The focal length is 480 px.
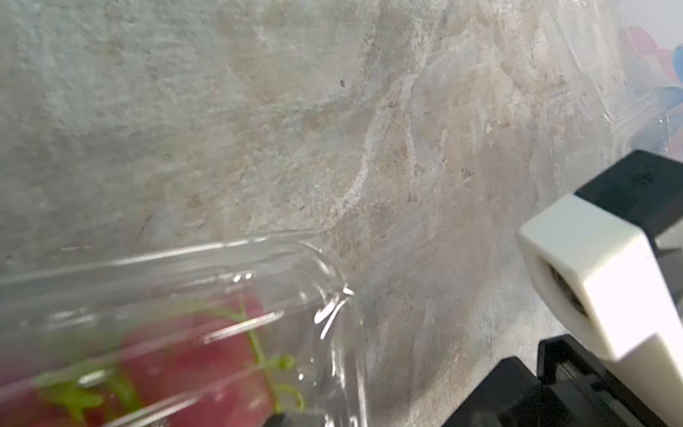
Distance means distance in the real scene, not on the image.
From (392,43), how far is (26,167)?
16.1cm

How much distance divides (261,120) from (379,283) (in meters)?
0.091

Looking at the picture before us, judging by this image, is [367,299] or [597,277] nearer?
[597,277]

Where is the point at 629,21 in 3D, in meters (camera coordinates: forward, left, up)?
(0.544, -0.359, 0.222)

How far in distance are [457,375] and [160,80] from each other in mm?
211

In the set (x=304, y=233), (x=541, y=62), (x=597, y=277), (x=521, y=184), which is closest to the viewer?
(x=597, y=277)

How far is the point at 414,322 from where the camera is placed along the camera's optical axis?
245 mm

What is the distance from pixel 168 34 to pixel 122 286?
0.244ft

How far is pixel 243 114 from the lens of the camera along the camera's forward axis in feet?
0.575

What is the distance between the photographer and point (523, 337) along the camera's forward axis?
328 mm

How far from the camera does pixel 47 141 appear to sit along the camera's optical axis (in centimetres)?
13.5

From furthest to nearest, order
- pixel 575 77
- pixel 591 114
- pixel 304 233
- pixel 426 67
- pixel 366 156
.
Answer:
pixel 591 114, pixel 575 77, pixel 426 67, pixel 366 156, pixel 304 233

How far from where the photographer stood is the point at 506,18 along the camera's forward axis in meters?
0.315

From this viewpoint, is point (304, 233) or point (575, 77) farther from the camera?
point (575, 77)

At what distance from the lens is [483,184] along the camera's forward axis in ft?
0.955

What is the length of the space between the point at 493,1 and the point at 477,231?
0.476 feet

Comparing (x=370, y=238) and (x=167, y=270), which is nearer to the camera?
(x=167, y=270)

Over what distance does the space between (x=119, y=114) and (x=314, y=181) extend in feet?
0.253

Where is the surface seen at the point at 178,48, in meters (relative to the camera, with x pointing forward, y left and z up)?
(0.158, 0.053, 0.051)

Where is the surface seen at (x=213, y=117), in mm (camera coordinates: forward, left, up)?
(167, 43, 32)

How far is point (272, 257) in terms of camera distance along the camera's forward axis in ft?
0.606

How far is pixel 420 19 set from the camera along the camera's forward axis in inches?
9.69

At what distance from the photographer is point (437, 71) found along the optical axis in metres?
0.258
